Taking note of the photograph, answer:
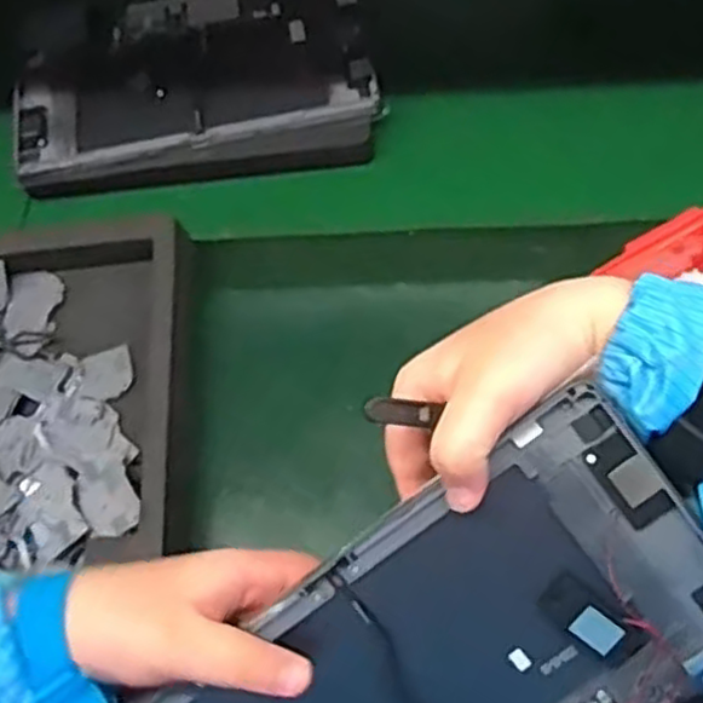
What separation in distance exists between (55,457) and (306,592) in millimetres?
225

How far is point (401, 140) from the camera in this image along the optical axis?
59.7 cm

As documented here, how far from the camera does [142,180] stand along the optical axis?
0.62 m

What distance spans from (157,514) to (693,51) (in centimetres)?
65.1

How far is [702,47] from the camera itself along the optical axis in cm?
78.4

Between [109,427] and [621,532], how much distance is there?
1.054 ft

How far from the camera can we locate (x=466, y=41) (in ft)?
2.63

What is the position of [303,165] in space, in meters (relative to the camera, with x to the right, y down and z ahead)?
(-0.028, -0.127, 0.603)

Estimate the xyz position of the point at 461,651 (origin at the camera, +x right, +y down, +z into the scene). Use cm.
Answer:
(4.6, 12.1, 33.2)

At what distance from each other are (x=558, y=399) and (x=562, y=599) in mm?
80

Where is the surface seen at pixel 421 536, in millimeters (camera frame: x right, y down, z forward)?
(29, 73, 326)

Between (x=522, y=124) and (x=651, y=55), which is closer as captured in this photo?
(x=522, y=124)

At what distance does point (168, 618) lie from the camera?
33.5 centimetres

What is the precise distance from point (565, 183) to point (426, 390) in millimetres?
302

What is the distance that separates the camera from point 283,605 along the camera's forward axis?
0.33 m

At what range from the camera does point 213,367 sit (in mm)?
544

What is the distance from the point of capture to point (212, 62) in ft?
2.10

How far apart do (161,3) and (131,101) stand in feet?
0.29

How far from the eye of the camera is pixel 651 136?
570 millimetres
